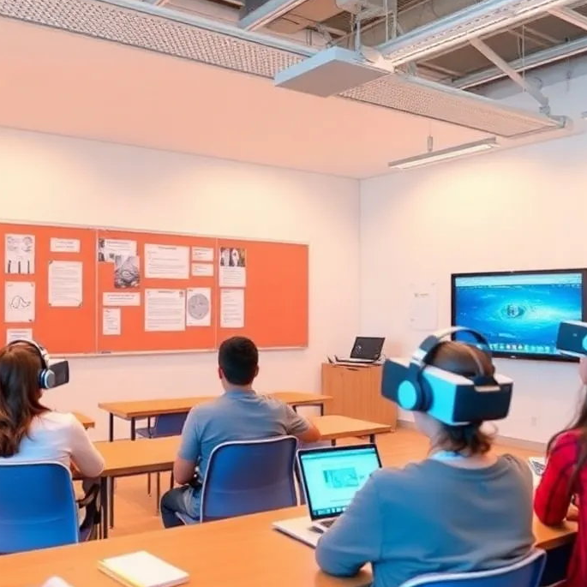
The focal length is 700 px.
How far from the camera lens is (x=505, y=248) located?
6.79 m

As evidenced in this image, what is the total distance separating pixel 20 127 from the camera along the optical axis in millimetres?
5985

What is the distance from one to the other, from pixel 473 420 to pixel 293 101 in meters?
4.27

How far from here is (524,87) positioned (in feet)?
17.9

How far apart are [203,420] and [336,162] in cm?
512

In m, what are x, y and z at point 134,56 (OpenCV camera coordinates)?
(-0.98, -1.46, 4.38)

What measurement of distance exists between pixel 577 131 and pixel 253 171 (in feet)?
10.2

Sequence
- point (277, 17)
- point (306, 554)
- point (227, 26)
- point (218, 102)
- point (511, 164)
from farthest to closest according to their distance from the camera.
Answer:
point (511, 164) → point (218, 102) → point (277, 17) → point (227, 26) → point (306, 554)

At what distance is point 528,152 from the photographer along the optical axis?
6639 mm

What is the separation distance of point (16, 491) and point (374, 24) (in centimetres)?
409

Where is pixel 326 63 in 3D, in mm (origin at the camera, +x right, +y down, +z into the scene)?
(146, -1055, 3325)

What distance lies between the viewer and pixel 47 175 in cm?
616

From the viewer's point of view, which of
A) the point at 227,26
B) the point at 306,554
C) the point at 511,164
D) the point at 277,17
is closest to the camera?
the point at 306,554

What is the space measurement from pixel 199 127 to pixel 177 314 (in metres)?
1.84

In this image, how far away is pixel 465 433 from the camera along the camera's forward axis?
156cm

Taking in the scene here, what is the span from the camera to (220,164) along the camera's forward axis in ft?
23.7

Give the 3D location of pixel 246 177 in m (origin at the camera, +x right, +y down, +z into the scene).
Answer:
(-0.50, -1.20, 7.41)

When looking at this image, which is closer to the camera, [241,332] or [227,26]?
[227,26]

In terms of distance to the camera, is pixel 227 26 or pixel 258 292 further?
pixel 258 292

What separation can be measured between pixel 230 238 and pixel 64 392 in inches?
90.1

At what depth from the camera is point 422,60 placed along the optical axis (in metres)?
5.87

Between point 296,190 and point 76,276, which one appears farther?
point 296,190

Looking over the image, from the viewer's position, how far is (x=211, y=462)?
2.68 m
